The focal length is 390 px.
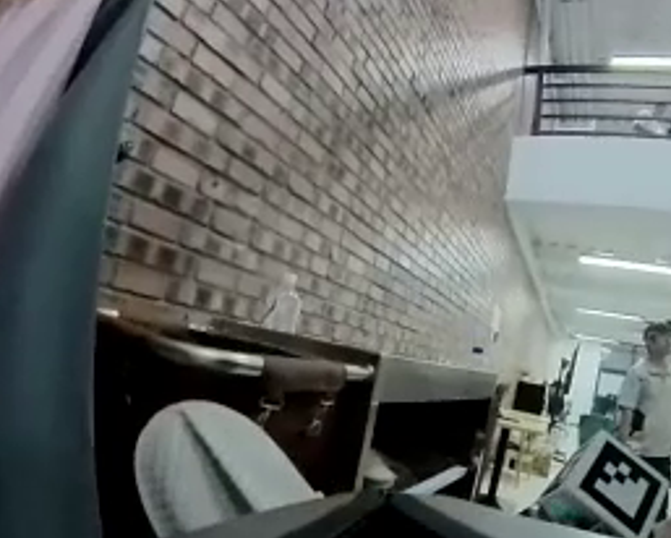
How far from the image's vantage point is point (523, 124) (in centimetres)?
329.0

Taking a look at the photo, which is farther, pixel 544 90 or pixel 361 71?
pixel 544 90

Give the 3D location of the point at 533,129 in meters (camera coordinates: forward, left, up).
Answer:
(3.188, -1.741, 1.288)

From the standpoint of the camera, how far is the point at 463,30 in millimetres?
2001

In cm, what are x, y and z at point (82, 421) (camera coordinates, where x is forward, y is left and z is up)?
(25.3, 18.7, -10.7)

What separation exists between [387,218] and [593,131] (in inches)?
101.54

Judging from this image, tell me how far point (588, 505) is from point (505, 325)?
150.73 inches

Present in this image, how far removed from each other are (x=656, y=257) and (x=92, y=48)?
4.52 metres

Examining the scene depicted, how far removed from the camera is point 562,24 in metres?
3.95

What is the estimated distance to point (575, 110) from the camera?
3.04 m

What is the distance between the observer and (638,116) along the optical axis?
2.71 m

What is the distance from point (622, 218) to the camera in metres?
2.69

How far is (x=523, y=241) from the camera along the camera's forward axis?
3760 mm

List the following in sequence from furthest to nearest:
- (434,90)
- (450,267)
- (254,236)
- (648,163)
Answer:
(648,163)
(450,267)
(434,90)
(254,236)

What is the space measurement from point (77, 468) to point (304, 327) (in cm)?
93.2

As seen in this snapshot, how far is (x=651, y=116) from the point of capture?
8.658 ft

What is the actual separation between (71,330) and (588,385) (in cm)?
627.4

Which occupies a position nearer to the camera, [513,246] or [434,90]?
[434,90]

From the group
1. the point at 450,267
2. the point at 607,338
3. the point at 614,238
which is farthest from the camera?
the point at 607,338

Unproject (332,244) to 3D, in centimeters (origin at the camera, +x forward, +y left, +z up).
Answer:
(124.7, 0.9, 7.9)

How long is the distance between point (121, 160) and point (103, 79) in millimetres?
502

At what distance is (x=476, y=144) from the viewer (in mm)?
2309

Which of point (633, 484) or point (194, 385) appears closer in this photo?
point (633, 484)
